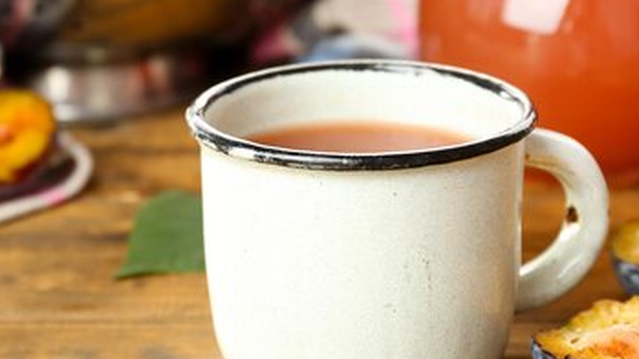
Length of the dark rim of mug near (357, 160)?
1. 5.5 cm 2. 3.6 cm 3. 8.5 cm 4. 13.1 cm
3
What's the depth to the white enamel mug near (378, 233)?
1. 56.3 cm 2. 38.2 cm
1
I'd like the distance from the camera to the dark rim of mug near (357, 160).
1. 36.5 cm 2. 55.6 cm 3. 23.9 cm
2
